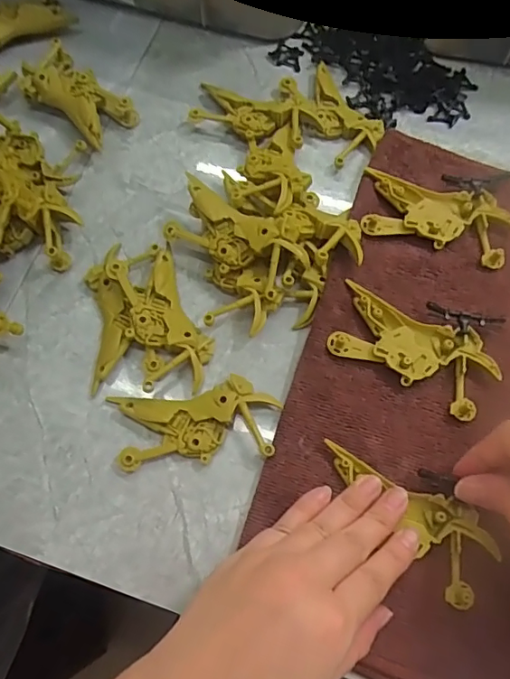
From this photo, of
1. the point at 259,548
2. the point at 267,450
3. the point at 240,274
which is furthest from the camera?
the point at 240,274

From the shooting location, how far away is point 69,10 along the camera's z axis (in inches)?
17.40

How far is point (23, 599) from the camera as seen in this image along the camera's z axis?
1.404 feet

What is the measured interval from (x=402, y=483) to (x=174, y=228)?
0.716ft

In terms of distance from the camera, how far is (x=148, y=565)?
0.297 m

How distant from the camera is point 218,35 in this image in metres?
0.440

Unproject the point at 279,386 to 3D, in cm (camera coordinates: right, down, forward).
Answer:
(1.6, 3.0, 33.1)

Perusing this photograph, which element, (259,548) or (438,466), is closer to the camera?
(259,548)

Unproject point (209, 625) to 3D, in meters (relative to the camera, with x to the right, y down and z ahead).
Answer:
(-0.020, 0.125, 0.227)

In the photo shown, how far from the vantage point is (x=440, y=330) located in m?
0.328

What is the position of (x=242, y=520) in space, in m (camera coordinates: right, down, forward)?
(-0.007, 0.106, 0.305)

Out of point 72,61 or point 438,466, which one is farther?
point 72,61

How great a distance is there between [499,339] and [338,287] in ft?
0.355

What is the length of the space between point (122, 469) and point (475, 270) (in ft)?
0.864

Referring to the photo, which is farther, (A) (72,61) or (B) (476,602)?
(A) (72,61)

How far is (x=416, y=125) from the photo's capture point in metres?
0.405

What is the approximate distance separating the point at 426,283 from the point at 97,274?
8.73 inches

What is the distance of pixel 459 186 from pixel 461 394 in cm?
14.8

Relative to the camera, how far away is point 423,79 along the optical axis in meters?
0.411

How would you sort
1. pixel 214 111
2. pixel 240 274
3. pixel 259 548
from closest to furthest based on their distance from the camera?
1. pixel 259 548
2. pixel 240 274
3. pixel 214 111

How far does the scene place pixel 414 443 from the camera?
0.309 meters

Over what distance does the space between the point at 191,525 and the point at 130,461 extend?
52 mm

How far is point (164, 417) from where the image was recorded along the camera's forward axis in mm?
315
